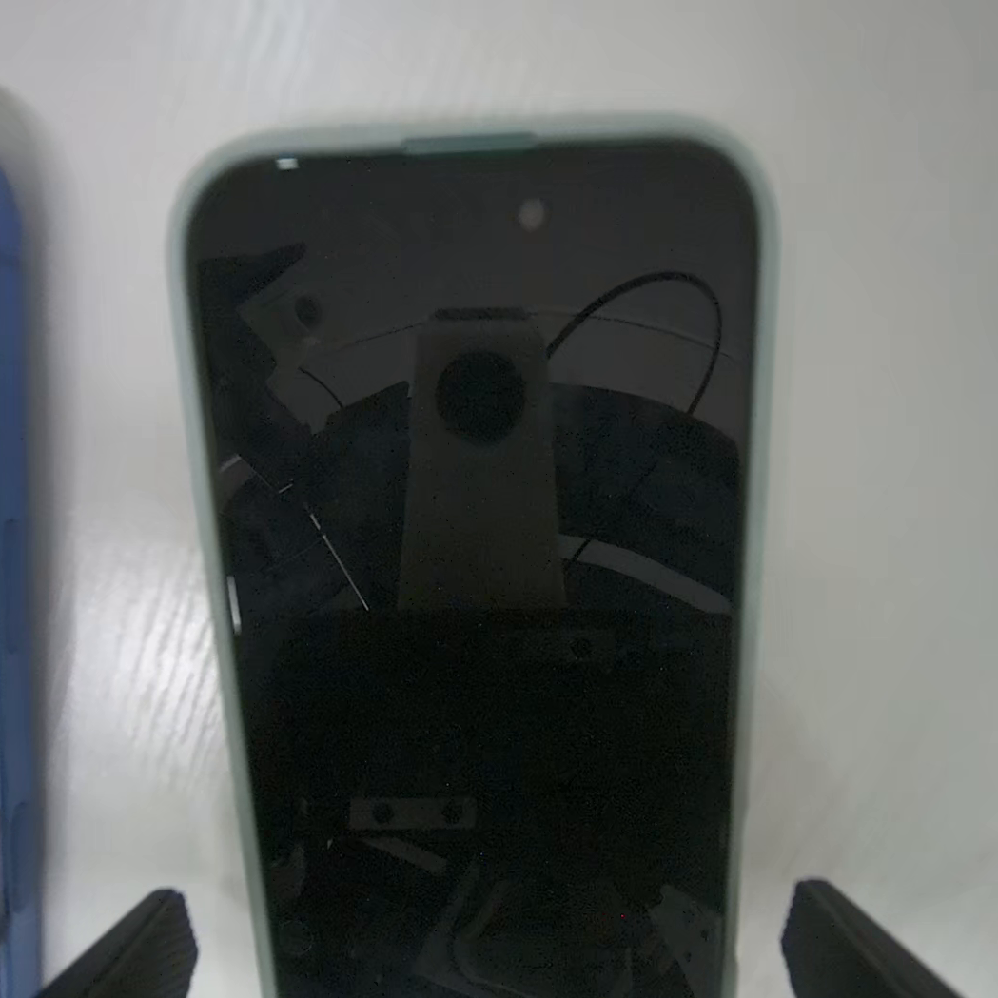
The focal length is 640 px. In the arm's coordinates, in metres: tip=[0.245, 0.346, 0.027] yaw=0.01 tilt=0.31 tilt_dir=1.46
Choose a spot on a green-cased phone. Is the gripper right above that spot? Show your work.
Green-cased phone: pixel (468, 592)
Going straight down, the gripper lands at: (486, 905)
Error right in the image ≈ -0.003 m
Error up in the image ≈ 0.047 m
Image right, in the arm's axes = (cos(yaw), sin(yaw)) = (cos(0.01), sin(0.01)) = (1.000, 0.010)
Image up, in the arm's axes = (-sin(yaw), cos(yaw)) = (-0.010, 1.000)
Move = error right * image right + error up * image up = -0.003 * (1.000, 0.010) + 0.047 * (-0.010, 1.000) = (-0.003, 0.047) m
New position = tip + move = (0.245, 0.346) + (-0.003, 0.047) = (0.242, 0.393) m
Distance to move = sqrt((-0.003)^2 + 0.047^2) = 0.047 m
Lined up (within 0.02 m)? 0.047 >= 0.02, so no
